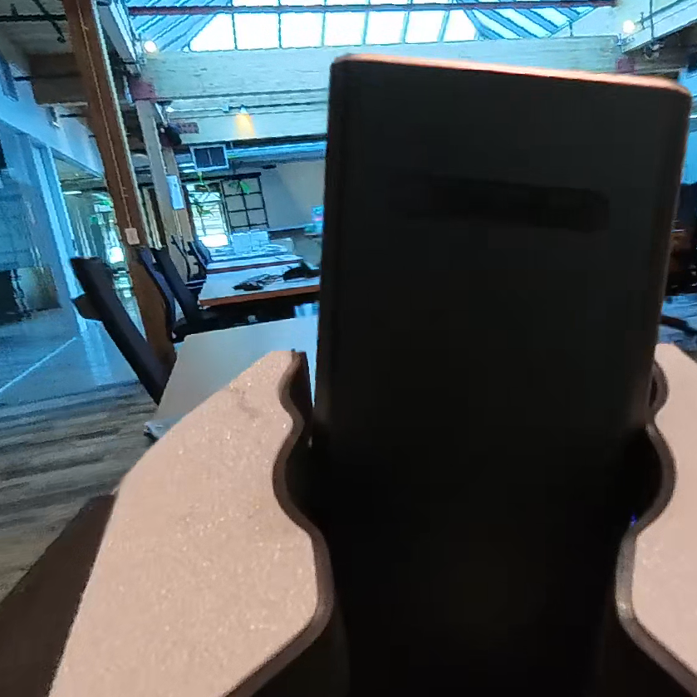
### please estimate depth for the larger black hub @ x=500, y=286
Somewhere near 9.2 cm.

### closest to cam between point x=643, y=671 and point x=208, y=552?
Point x=643, y=671 is nearer the lens.

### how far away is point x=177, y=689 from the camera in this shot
Estimated at 6.8 cm.

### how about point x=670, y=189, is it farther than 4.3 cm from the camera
yes

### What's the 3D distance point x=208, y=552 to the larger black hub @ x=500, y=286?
Close to 5.1 cm.

